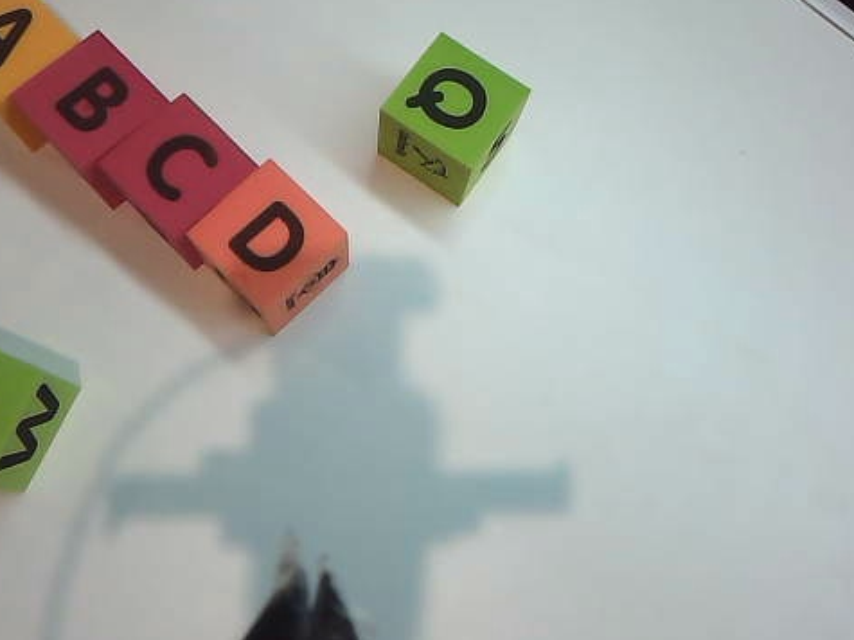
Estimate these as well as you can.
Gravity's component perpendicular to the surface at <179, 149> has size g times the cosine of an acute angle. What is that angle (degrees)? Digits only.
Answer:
0
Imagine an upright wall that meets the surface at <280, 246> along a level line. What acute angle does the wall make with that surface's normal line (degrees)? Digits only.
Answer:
1
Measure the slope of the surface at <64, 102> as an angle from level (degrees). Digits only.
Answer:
0
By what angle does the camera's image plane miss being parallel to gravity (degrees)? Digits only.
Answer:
77
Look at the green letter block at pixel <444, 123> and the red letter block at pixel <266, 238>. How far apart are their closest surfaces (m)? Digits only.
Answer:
0.05
